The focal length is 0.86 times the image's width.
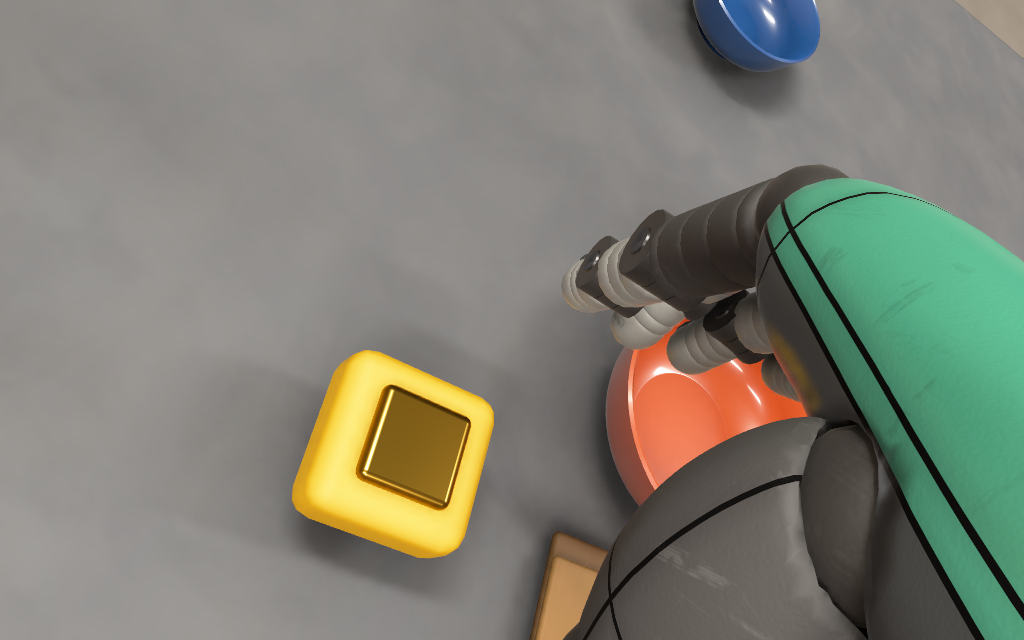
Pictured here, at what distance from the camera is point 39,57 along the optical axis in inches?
11.86

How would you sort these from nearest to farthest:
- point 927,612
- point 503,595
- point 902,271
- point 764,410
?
1. point 927,612
2. point 902,271
3. point 503,595
4. point 764,410

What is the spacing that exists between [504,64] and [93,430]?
0.24 meters

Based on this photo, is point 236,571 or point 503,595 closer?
point 236,571

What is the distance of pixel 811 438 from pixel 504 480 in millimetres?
253

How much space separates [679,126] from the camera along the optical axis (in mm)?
457

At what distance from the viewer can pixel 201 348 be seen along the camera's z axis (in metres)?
0.30

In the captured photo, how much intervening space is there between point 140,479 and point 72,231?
0.08 metres

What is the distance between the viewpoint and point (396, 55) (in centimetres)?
37.8

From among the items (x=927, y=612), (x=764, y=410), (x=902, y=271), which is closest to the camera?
(x=927, y=612)

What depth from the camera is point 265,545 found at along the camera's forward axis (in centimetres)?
29.2

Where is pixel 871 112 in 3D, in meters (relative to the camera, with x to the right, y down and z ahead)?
(0.224, -0.129, 0.552)

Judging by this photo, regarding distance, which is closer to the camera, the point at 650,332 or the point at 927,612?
the point at 927,612

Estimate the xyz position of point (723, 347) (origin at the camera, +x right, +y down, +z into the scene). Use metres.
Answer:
(0.052, 0.007, 0.218)

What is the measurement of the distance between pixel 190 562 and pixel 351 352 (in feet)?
0.30

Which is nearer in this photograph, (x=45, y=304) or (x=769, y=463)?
(x=769, y=463)

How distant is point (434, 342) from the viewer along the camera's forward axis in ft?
1.14

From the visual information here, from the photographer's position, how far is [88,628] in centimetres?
26.0

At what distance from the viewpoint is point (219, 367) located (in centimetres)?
30.1

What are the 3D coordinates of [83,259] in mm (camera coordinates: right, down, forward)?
(-140, -20, 289)

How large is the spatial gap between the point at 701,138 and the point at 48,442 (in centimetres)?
33.5

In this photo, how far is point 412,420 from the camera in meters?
0.28

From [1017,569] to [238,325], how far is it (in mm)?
273
